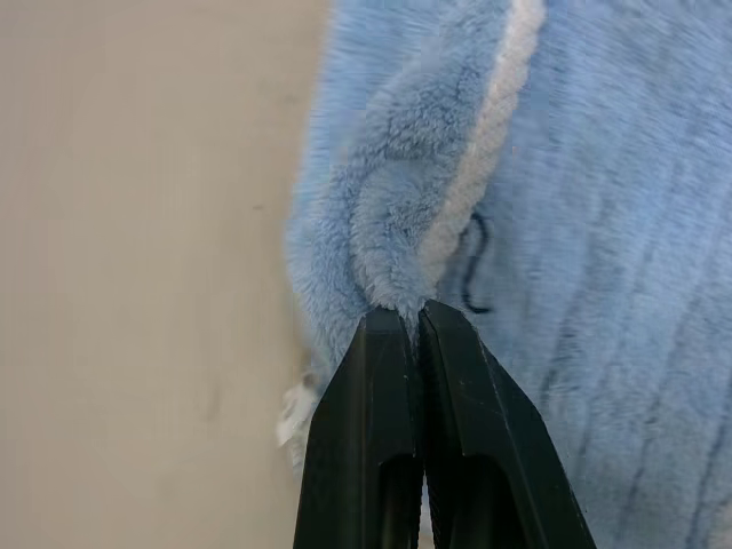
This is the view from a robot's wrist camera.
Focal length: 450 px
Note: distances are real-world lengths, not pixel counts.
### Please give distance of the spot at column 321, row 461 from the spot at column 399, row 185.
My estimate is 65 millimetres.

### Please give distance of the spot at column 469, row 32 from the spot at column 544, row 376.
My estimate is 83 millimetres.

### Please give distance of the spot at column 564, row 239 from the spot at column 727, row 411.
My estimate is 50 millimetres.

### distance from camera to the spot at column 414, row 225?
About 106 millimetres.

